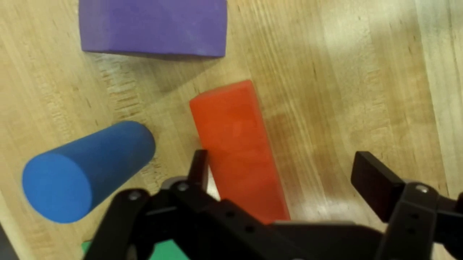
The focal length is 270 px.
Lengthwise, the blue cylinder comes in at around 8 centimetres.
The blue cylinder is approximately 4 centimetres in width.
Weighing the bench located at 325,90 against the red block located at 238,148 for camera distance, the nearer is the red block.
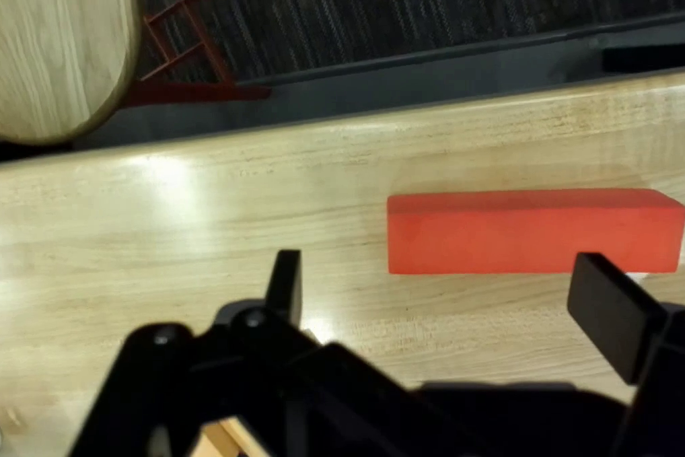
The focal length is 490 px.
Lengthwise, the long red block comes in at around 15 centimetres.
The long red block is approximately 5 centimetres in width.
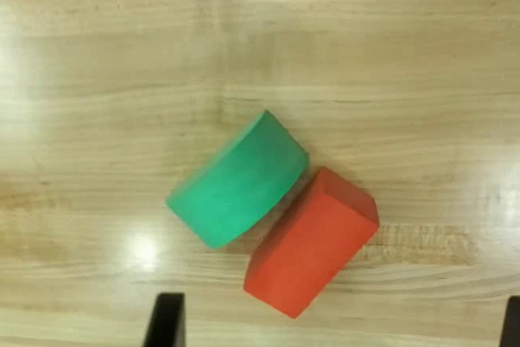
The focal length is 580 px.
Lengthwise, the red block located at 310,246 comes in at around 8 centimetres.
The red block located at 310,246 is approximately 4 centimetres in width.
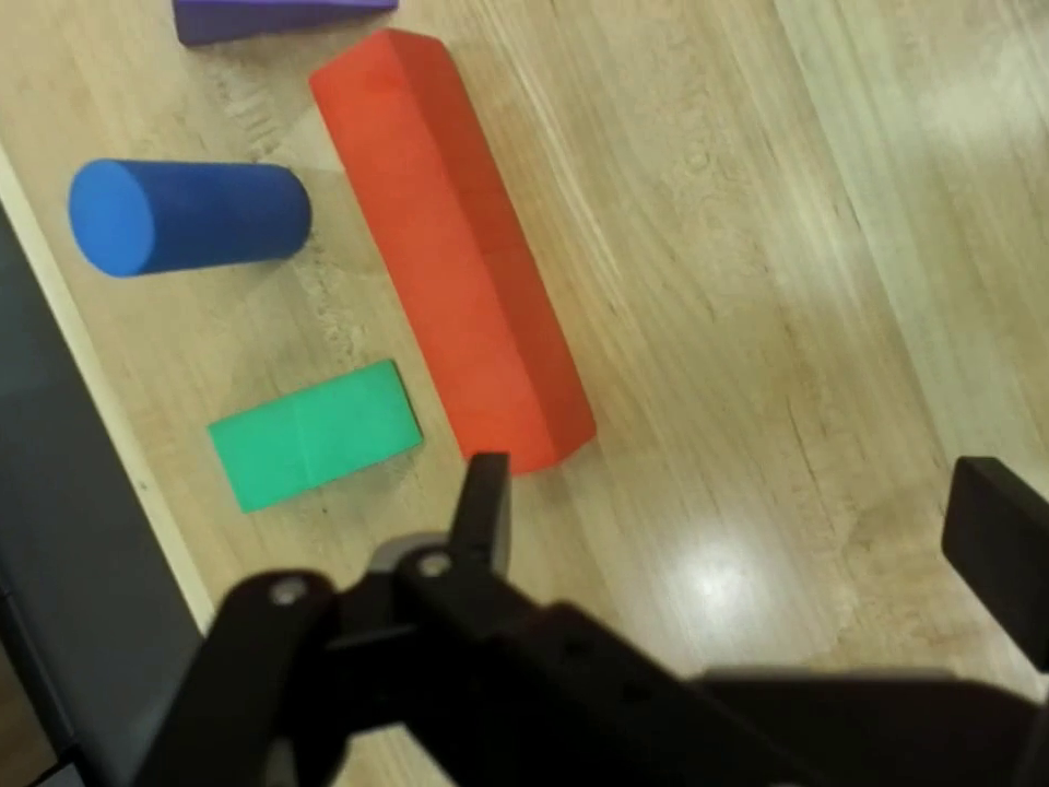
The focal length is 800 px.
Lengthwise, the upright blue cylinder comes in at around 8 centimetres.
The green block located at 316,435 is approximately 4 centimetres in width.
